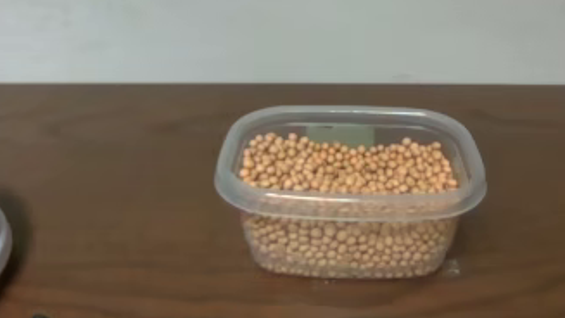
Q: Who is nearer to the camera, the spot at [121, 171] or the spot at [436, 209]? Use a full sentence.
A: In the depth comparison of the spot at [121, 171] and the spot at [436, 209], the closer one is the spot at [436, 209].
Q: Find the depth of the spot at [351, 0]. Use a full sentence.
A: The distance between the lens and the spot at [351, 0] is 57.8 cm.
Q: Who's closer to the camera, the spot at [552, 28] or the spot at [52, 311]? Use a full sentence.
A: Looking at the spot at [552, 28] and the spot at [52, 311], the camera sits closer to the spot at [52, 311].
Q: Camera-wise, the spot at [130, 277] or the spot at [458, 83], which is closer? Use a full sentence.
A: Depth-wise, of the spot at [130, 277] and the spot at [458, 83], the nearer is the spot at [130, 277].
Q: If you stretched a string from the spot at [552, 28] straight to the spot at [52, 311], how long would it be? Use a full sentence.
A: The straight-line distance between the spot at [552, 28] and the spot at [52, 311] is 54.1 cm.
